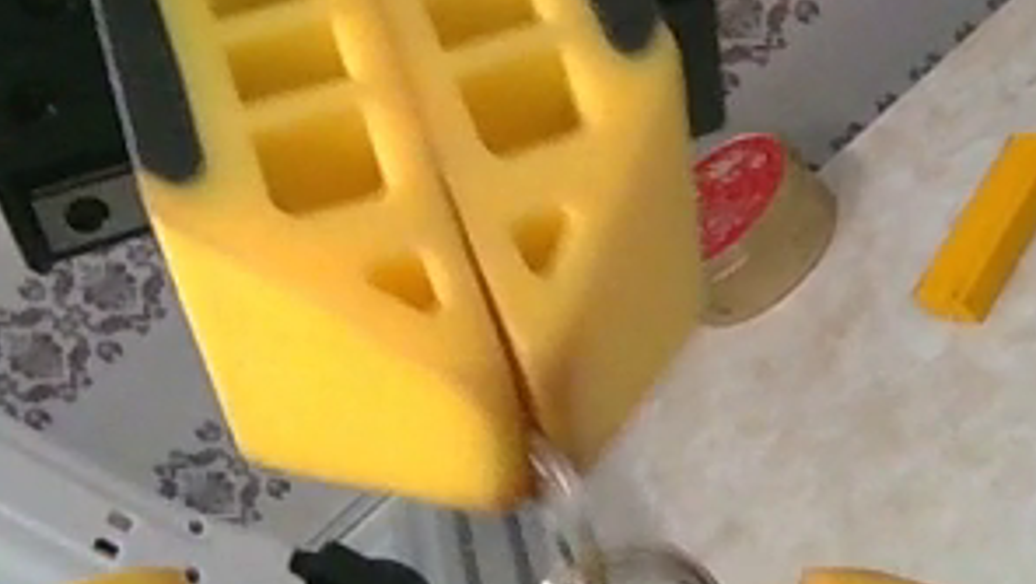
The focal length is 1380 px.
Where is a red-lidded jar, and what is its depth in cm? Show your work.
Location: (768, 222)
Edges: (760, 133), (773, 304)
Apparent size = sqrt((773 - 760)**2 + (304 - 133)**2) = 171 px
Real size ~ 9.0 cm
Depth = focal length * real size / apparent size = 1380 * 9.0 / 171 = 72.6 cm
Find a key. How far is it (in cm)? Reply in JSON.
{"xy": [565, 491], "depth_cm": 11.2}
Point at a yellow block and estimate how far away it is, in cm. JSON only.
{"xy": [1002, 229], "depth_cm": 56.7}
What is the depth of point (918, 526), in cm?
50.4
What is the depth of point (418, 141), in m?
0.123
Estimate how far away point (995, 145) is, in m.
0.634
